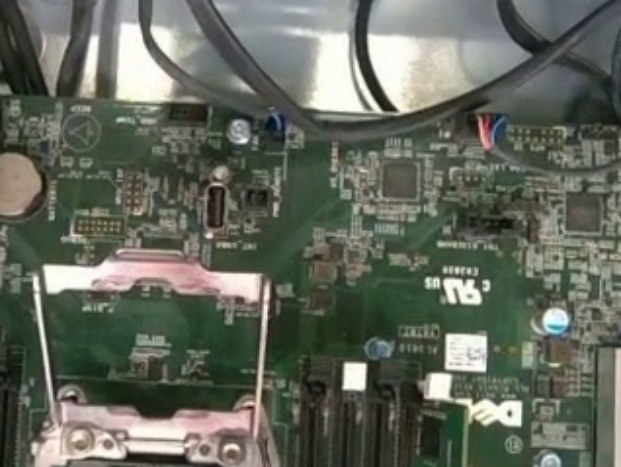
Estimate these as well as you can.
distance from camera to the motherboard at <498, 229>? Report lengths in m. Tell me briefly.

The range from the camera to the motherboard at <498, 229> is 0.249 meters.

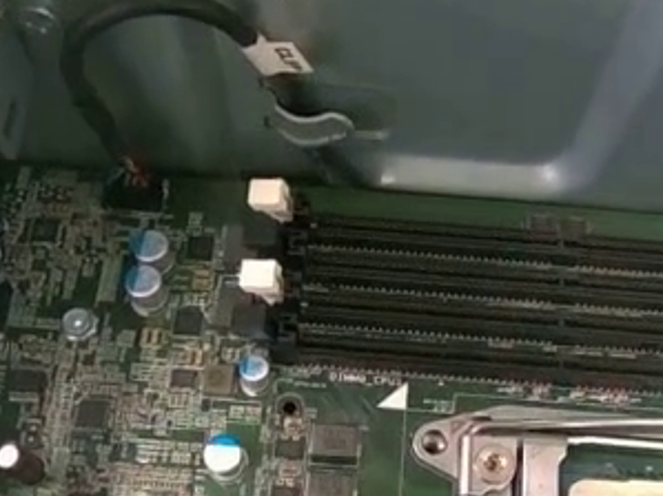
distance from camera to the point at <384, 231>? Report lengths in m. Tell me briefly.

The range from the camera to the point at <384, 231> is 0.211 meters.

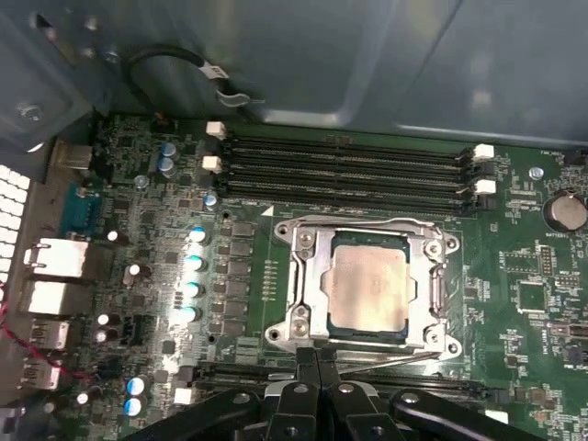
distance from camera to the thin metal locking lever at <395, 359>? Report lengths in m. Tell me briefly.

The range from the camera to the thin metal locking lever at <395, 359> is 0.187 meters.

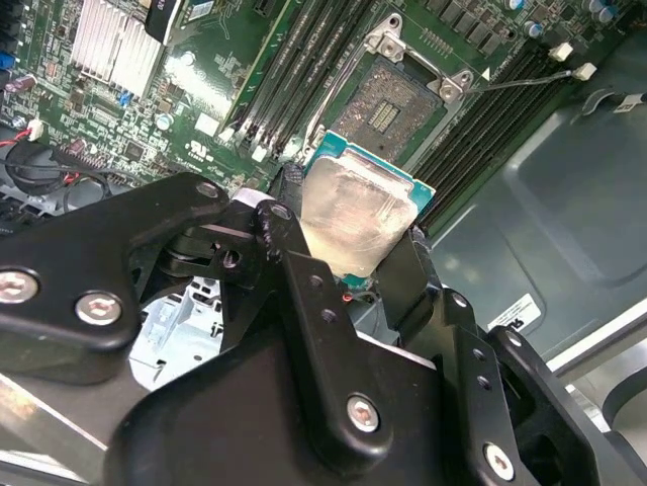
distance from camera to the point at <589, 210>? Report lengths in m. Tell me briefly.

The range from the camera to the point at <589, 210> is 0.206 meters.

